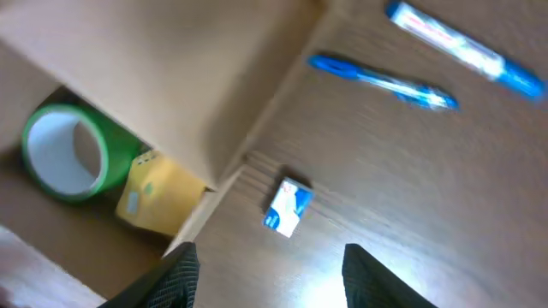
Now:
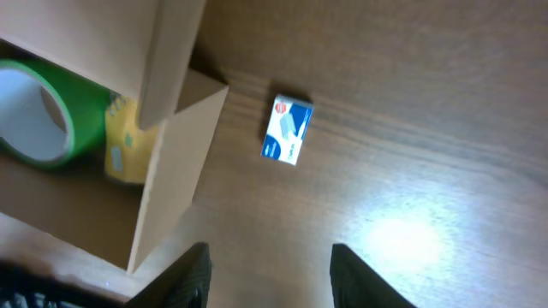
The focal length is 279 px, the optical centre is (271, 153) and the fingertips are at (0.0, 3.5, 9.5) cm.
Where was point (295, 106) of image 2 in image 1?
[300, 189]
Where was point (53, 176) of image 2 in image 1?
[67, 208]
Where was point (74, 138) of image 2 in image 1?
[104, 180]
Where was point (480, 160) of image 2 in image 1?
[437, 257]
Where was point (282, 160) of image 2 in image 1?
[279, 231]
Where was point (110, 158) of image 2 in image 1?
[126, 202]
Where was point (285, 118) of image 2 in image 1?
[289, 197]
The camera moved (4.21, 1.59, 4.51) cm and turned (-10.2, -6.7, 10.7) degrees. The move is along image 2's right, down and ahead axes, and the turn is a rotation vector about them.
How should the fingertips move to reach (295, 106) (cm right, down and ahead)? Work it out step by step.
Match in image 1: (300, 189)
Lens distortion: small
Corrected for the turn = (300, 189) rotated by (10.2, 6.7, -10.7) degrees = (335, 130)
Parallax in x = 335 - 295 = 40 px
Pixels from centre = 335 - 271 = 64 px
Depth = (focal length · move right - pixels from centre · move ahead) / parallax = (279 · 4.21 - 64 · 4.51) / 40 = (1174.59 - 288.64) / 40 = 885.95 / 40 = 22.1 cm
Right of the camera = (x - centre x) · depth / focal length = (295 - 271) · 22.1 / 279 = 1.9 cm
Down from the camera = (y - centre y) · depth / focal length = (106 - 153) · 22.1 / 279 = -3.7 cm
From the fingertips = (right, down, depth) - fingertips = (1.9, -3.7, 22.1) - (0.0, 3.5, 9.5) = (1.9, -7.2, 12.6) cm
Between the fingers? no
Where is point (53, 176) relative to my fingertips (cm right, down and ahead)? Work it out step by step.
Match in image 1: (67, 208)
Lens distortion: small
Corrected for the turn = (67, 208) rotated by (10.2, 6.7, -10.7) degrees = (126, 186)
Parallax in x = 126 - 53 = 73 px
Pixels from centre = 126 - 271 = -145 px
Depth = (focal length · move right - pixels from centre · move ahead) / parallax = (279 · 4.21 - (-145) · 4.51) / 73 = (1174.59 - (-653.95)) / 73 = 1828.54 / 73 = 25.0 cm
Right of the camera ≈ -19.8 cm
Down from the camera ≈ 2.1 cm
From the fingertips = (right, down, depth) - fingertips = (-19.8, 2.1, 25.0) - (0.0, 3.5, 9.5) = (-19.8, -1.4, 15.5) cm
Between the fingers? no
